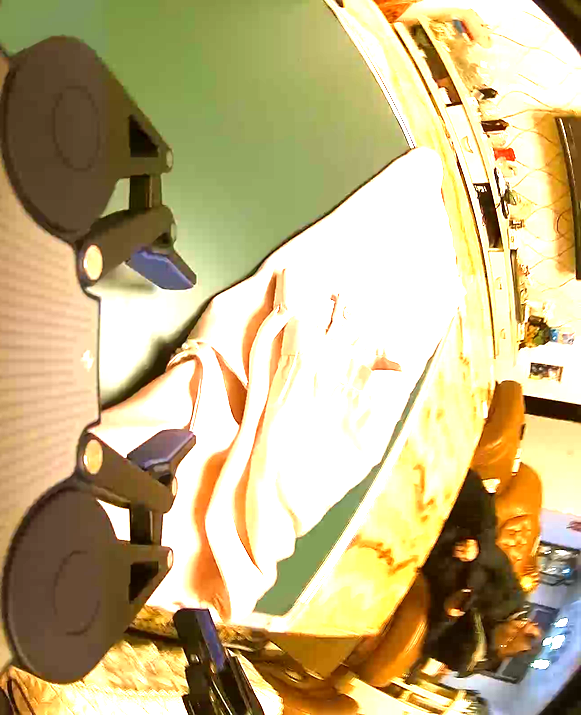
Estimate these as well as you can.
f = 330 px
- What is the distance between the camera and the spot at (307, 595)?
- 0.305 meters
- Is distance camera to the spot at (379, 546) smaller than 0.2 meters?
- no
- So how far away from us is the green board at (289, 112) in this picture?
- 0.209 meters
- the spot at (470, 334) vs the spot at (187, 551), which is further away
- the spot at (470, 334)
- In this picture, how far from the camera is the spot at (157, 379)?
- 0.161 meters
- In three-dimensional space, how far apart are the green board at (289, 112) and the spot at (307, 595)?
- 0.473 meters
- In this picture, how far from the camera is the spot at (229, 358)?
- 0.183 meters
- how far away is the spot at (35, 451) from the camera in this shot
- 0.041 meters
